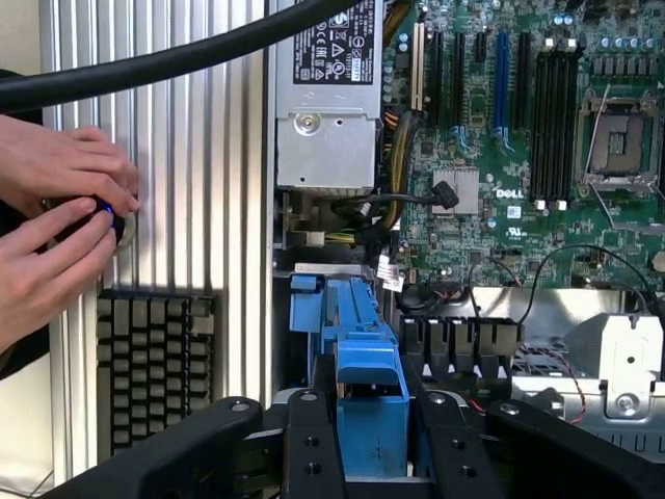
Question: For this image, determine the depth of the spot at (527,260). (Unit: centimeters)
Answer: 40.9 centimeters

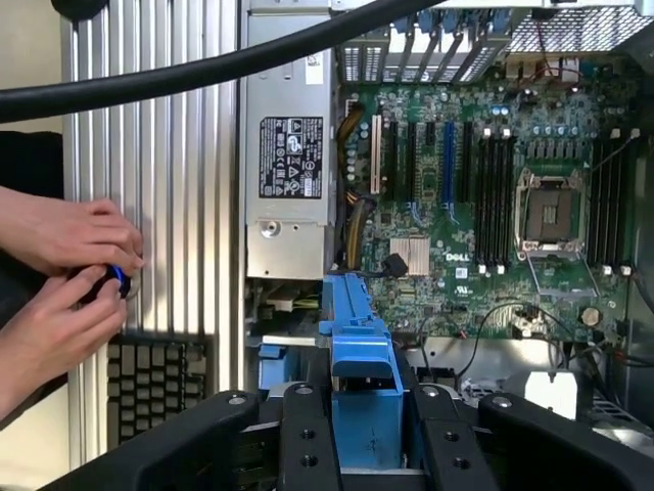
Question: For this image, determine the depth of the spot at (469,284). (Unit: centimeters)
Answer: 46.5 centimeters

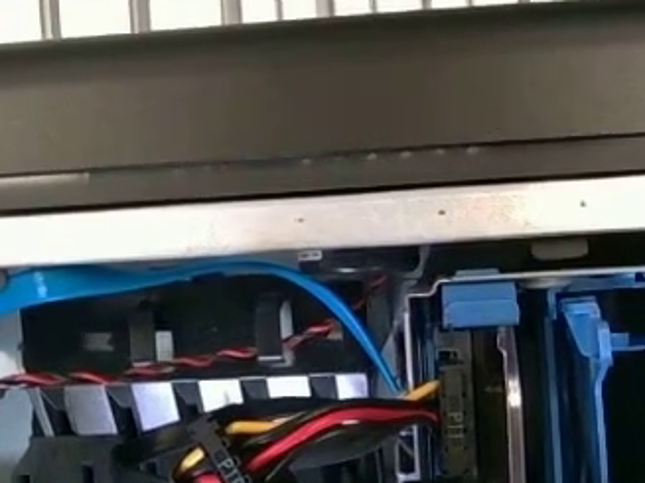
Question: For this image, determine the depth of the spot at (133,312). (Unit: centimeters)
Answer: 22.8 centimeters

